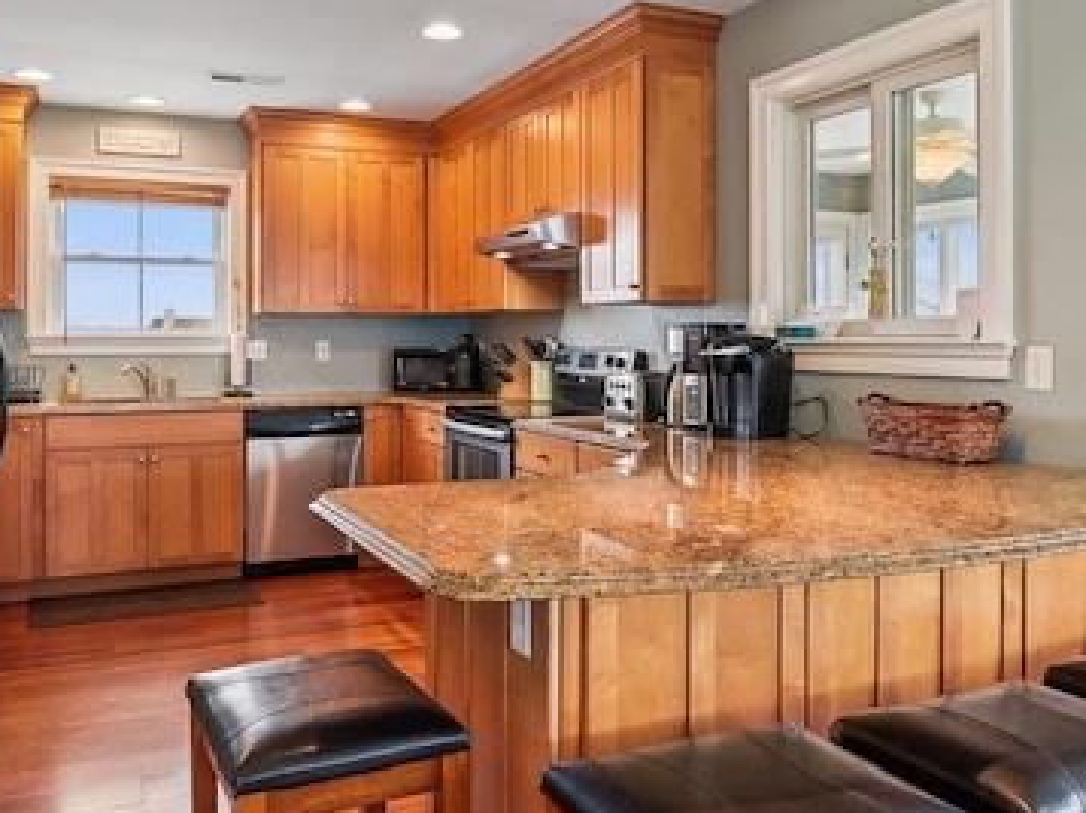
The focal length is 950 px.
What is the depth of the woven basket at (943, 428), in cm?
247.9
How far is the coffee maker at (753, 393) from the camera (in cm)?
310.5
